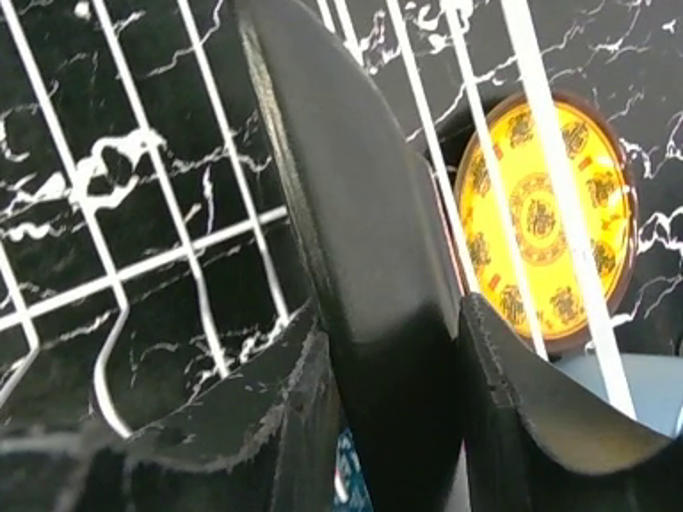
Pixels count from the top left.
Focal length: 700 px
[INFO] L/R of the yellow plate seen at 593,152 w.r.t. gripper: Right
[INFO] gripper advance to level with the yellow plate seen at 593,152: 22.6cm
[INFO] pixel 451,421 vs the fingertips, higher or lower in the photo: Lower
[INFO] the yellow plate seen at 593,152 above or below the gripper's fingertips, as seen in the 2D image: Above
